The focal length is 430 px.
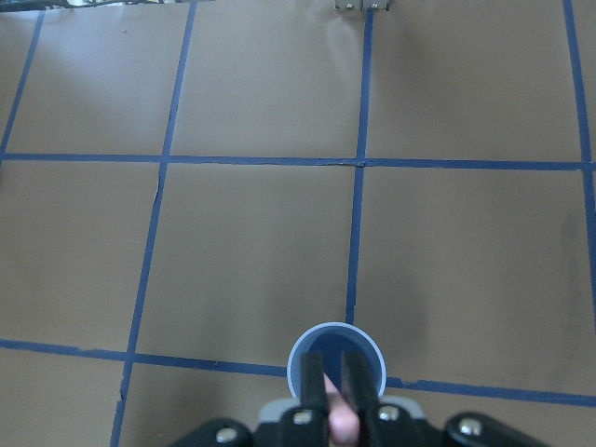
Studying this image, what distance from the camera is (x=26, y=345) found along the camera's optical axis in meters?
0.503

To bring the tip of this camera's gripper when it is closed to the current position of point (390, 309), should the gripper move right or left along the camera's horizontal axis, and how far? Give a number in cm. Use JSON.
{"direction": "right", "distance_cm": 8.3}

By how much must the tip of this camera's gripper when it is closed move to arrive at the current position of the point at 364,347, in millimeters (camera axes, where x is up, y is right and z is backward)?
(-49, 44, -211)

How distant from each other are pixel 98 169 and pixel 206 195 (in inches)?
5.97

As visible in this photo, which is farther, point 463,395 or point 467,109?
point 467,109

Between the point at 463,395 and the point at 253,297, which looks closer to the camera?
the point at 463,395

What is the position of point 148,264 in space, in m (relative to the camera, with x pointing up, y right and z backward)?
(-0.048, -0.177, -0.507)

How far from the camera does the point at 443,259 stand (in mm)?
458

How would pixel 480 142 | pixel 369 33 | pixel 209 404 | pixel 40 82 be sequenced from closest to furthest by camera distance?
pixel 209 404 → pixel 480 142 → pixel 369 33 → pixel 40 82

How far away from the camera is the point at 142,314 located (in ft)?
1.613

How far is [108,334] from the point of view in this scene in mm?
491

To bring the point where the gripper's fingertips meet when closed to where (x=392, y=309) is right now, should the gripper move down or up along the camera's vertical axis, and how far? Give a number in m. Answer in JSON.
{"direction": "down", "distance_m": 0.032}

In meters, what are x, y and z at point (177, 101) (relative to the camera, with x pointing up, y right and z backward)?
(0.158, -0.159, -0.561)

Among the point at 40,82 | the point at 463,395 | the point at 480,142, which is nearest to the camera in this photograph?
the point at 463,395

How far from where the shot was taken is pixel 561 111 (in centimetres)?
48.1

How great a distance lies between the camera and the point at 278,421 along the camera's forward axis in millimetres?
115

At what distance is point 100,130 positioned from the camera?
0.567m

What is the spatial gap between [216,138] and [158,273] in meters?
0.178

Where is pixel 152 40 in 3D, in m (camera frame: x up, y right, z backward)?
(0.251, -0.203, -0.594)

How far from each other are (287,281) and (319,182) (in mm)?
120

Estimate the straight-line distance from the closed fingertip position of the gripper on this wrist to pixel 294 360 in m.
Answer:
0.207

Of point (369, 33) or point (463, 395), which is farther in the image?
point (369, 33)

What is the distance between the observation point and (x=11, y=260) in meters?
0.536

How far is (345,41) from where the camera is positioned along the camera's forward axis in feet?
1.794

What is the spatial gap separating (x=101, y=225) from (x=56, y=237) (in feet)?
0.196

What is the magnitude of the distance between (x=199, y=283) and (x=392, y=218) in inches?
8.99

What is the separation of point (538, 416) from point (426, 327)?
0.127 meters
